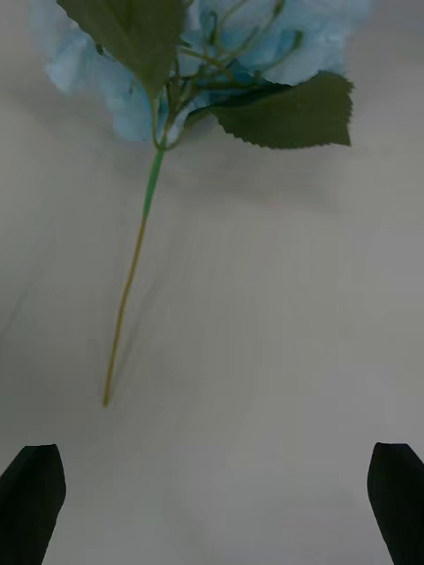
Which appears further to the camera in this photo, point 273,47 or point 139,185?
point 139,185

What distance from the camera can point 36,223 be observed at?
0.264m

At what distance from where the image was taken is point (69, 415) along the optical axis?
249mm

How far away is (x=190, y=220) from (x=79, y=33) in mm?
122

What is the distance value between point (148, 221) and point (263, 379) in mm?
133

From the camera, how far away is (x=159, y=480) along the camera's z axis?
0.233 meters

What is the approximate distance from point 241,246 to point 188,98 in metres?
0.094

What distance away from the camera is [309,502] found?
0.213 m

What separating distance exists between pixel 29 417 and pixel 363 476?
232 mm

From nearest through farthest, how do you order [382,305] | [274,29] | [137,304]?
[274,29]
[382,305]
[137,304]

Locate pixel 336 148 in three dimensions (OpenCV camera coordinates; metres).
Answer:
(0.083, -0.087, 0.223)

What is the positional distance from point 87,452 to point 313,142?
10.33 inches

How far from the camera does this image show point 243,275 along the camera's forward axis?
9.05 inches

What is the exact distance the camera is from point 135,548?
23.3 centimetres

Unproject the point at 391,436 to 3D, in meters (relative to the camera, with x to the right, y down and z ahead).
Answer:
(0.110, 0.092, 0.206)

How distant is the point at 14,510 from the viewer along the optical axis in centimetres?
7.5

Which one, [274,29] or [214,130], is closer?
[274,29]

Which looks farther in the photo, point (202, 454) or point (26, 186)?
point (26, 186)

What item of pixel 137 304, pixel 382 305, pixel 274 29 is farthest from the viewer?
pixel 137 304

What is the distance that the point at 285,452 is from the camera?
21.8 centimetres

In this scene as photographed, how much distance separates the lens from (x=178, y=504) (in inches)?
9.03

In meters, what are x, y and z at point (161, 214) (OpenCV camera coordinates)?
(-0.032, -0.049, 0.244)

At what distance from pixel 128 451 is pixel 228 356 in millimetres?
97
